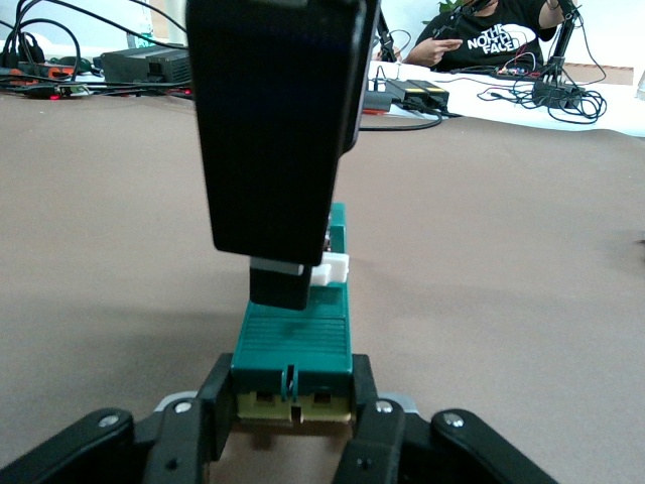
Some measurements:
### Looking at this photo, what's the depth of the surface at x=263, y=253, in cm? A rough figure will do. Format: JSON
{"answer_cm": 11}

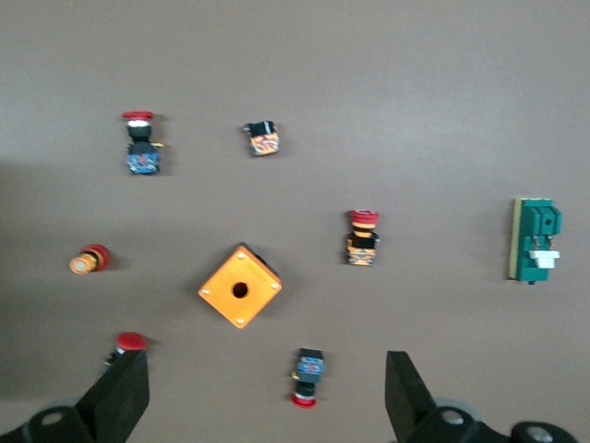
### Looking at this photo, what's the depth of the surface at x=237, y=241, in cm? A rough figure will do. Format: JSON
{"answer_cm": 56}

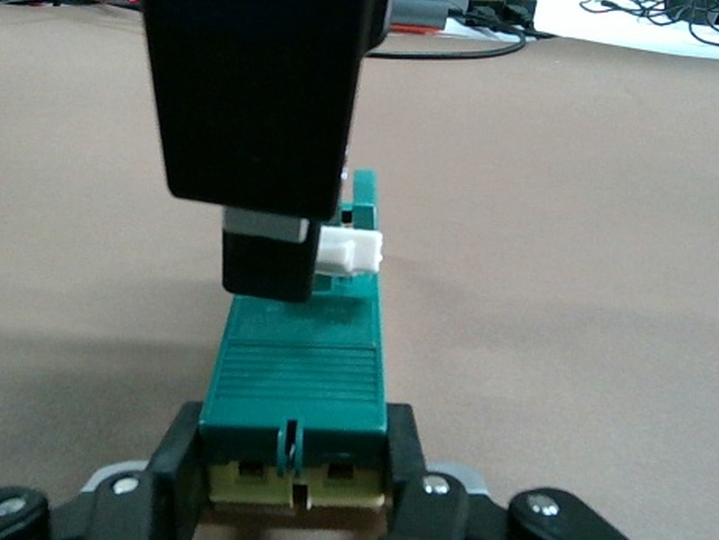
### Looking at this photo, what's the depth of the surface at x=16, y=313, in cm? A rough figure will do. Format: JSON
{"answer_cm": 21}

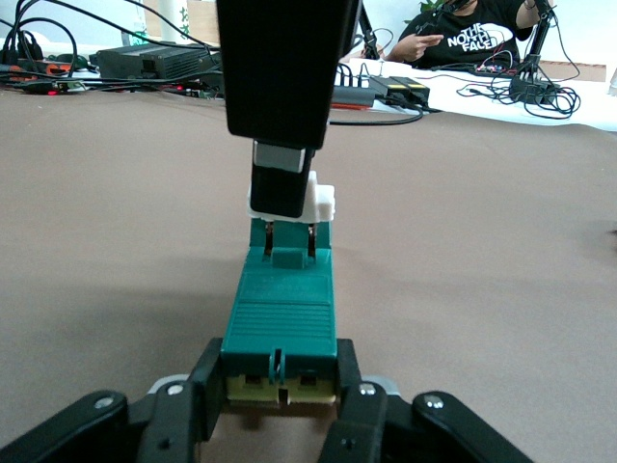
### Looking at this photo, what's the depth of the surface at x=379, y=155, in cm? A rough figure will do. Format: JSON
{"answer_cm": 42}

